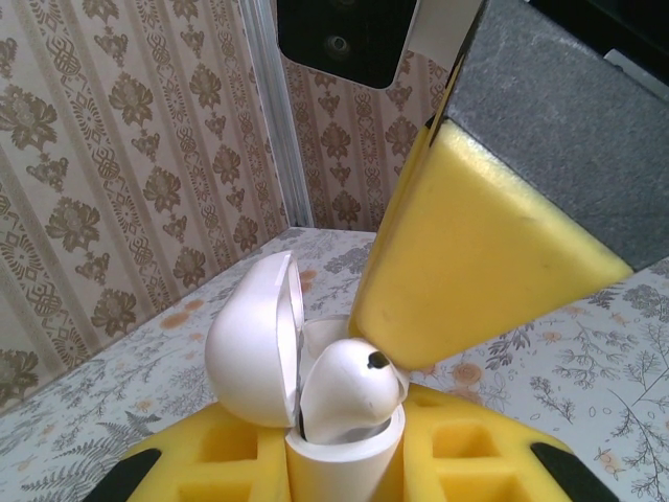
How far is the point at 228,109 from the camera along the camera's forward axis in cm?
73.2

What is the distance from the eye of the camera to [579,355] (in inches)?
15.43

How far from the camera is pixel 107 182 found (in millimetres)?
563

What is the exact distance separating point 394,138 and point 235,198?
31.3 cm

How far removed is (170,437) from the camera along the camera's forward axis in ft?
0.23

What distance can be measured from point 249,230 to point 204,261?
0.12 m

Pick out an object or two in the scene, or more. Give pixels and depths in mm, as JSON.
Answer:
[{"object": "earbud", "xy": [350, 385], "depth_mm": 65}, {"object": "lid", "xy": [251, 345], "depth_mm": 67}]

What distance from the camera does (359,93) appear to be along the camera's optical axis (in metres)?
0.72

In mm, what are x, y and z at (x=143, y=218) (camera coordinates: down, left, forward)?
(-51, 294, 613)

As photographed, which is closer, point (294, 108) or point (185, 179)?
point (185, 179)

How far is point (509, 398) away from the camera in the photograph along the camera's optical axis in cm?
35.9

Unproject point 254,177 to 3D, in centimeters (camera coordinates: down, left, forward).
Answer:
(-14.7, 16.5, 80.3)

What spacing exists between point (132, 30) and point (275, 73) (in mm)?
270

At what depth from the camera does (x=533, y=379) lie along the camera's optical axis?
37.4cm

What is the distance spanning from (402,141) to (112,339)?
1.844 ft

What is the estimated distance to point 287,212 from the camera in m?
0.89

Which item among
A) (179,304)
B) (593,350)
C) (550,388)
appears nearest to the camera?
(550,388)

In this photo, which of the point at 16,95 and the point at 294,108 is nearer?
the point at 16,95
